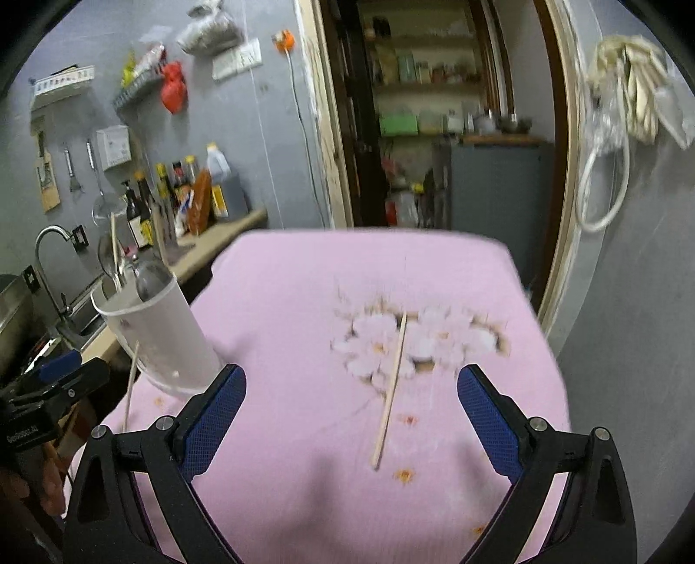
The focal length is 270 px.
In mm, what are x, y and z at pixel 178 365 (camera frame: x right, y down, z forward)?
(-156, 66, 202)

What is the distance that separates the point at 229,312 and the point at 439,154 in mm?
1134

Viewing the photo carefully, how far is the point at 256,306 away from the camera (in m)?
0.359

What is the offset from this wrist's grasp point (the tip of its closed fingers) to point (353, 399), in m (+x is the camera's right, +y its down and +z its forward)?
(0.003, 0.057, 0.092)

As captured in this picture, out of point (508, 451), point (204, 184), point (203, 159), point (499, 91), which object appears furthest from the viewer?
point (499, 91)

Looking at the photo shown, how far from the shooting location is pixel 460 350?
249mm

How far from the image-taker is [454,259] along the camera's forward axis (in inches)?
14.90

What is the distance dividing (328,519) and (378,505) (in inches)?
1.43

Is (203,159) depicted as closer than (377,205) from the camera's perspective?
Yes

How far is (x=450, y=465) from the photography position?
154 mm

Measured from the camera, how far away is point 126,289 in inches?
8.92

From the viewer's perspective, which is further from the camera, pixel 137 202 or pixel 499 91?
pixel 499 91

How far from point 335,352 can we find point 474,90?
2.023 meters

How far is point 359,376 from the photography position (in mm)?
243

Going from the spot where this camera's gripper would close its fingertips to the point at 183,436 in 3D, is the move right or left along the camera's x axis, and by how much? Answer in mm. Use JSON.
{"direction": "left", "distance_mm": 51}

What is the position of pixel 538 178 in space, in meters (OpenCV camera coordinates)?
(0.766, -0.463, 0.805)

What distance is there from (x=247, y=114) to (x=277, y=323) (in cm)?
64.8

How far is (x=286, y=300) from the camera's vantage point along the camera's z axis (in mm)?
364

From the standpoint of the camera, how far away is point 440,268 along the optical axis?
0.368 meters

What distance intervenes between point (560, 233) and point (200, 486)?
96.0 centimetres

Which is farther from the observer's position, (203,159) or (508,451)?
(203,159)

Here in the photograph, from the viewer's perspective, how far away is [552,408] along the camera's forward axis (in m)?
0.170

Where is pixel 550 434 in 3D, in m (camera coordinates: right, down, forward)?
(0.063, 0.044, 0.057)

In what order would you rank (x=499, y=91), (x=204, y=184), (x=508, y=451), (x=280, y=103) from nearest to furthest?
(x=508, y=451) < (x=280, y=103) < (x=204, y=184) < (x=499, y=91)

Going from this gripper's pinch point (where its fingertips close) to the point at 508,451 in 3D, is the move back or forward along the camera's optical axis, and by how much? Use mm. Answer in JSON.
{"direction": "back", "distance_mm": 68}

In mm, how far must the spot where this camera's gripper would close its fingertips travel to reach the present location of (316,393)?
122

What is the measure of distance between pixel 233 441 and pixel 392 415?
0.140 metres
